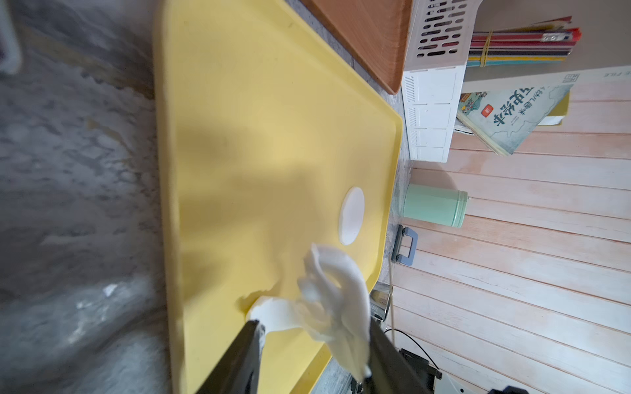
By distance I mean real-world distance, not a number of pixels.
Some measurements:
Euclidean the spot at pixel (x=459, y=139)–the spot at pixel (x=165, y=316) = 33 inches
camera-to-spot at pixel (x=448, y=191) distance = 25 inches
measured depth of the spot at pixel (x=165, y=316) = 4 inches
